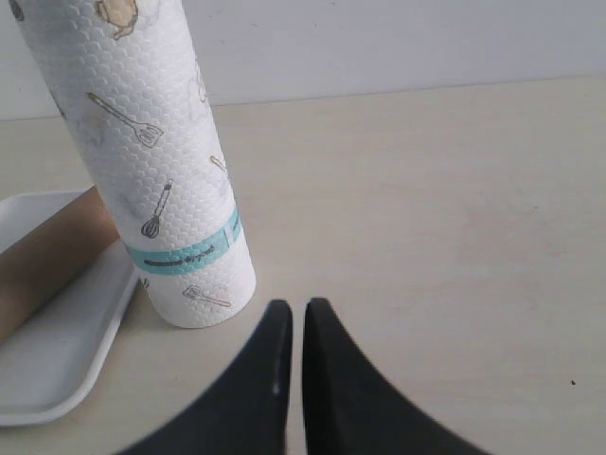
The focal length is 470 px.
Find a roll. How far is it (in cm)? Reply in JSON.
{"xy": [116, 61], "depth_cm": 22.6}
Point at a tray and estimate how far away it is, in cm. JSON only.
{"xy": [53, 357], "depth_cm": 33.6}
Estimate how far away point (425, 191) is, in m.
0.455
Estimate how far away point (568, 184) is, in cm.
44.2
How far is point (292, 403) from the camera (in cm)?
29.1
